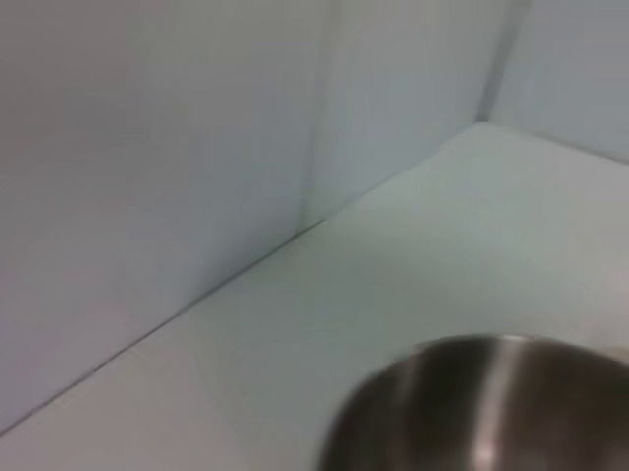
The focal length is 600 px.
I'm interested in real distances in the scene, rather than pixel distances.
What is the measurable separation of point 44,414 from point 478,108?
0.632 meters

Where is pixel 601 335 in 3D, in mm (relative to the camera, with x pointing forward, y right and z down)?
(481, 234, 77)

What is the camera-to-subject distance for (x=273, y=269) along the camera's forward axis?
51.6 centimetres

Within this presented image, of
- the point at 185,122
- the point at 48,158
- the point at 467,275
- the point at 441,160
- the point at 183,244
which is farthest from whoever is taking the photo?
the point at 441,160

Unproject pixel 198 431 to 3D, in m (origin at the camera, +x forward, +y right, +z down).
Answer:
(0.378, -0.069, 0.121)

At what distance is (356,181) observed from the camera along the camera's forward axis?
60.5cm

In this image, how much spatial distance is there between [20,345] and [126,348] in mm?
88

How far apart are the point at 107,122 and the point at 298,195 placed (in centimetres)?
22.3

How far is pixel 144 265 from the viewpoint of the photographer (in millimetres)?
412

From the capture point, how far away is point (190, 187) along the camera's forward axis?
0.413m

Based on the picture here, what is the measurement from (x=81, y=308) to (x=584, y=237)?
0.473 m

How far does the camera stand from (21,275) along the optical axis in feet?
1.101

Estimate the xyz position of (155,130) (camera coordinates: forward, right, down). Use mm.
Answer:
(365, -92, -65)

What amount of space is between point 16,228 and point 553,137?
0.686m

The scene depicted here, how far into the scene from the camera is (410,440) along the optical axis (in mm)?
345

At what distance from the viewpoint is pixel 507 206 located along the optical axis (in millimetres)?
637

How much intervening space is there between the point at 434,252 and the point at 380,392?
10.25 inches

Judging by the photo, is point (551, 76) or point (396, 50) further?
point (551, 76)

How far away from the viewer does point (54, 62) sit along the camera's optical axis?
29.3 cm

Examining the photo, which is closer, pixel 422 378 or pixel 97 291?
pixel 422 378

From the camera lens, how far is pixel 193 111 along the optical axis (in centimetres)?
38.2

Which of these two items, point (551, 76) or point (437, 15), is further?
point (551, 76)

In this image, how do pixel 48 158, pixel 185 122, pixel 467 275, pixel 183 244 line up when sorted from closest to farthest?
1. pixel 48 158
2. pixel 185 122
3. pixel 183 244
4. pixel 467 275
